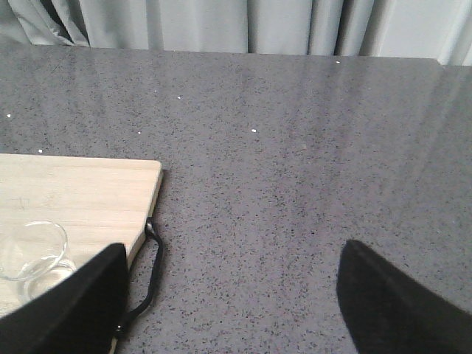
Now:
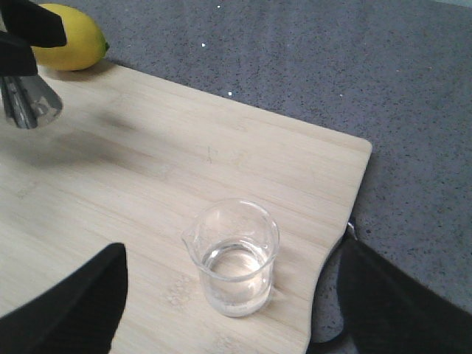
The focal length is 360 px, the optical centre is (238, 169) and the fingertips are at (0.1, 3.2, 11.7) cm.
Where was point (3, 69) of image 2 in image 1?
out of view
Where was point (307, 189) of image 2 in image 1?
[111, 207]
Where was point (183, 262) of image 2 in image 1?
[3, 293]
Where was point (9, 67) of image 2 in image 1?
out of view
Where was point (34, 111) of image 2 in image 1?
out of view
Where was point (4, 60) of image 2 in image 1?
out of view
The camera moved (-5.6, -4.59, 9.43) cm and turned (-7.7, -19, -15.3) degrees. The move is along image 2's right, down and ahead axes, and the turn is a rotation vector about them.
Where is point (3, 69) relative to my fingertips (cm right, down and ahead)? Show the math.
Match in image 1: out of view, so can't triangulate
Depth by eye ≈ 21.1 cm
Right of the camera = (x − centre x) × depth ÷ focal length = (3 − 238) × 21.1 ÷ 360 = -13.8 cm
Down from the camera = (y − centre y) × depth ÷ focal length = (69 − 169) × 21.1 ÷ 360 = -5.9 cm
Offset = (right, down, depth) − fingertips = (-13.8, -5.9, 21.1) − (0.1, 3.2, 11.7) = (-13.9, -9.1, 9.4) cm
Would closing now pinch that exact spot? no
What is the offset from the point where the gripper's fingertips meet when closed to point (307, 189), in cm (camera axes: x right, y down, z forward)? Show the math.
Match in image 1: (111, 207)
Lens distortion: small
Without the rotation = (111, 207) rotated by (7.7, 19, 15.3) degrees = (235, 140)
Shift in x = 235 − 307 = -72 px
Pixels from centre = 235 − 238 = -3 px
Depth = (focal length × move right − pixels from centre × move ahead) ÷ shift = (360 × (-5.6) − (-3) × 9.43) ÷ (-72) = (-2016 − (-28.29)) ÷ (-72) = -1987.71 ÷ (-72) = 27.6 cm
Right of the camera = (x − centre x) × depth ÷ focal length = (307 − 238) × 27.6 ÷ 360 = 5.3 cm
Down from the camera = (y − centre y) × depth ÷ focal length = (189 − 169) × 27.6 ÷ 360 = 1.5 cm
Offset = (right, down, depth) − fingertips = (5.3, 1.5, 27.6) − (0.1, 3.2, 11.7) = (5.2, -1.7, 15.9) cm
Would closing now pinch that exact spot? no
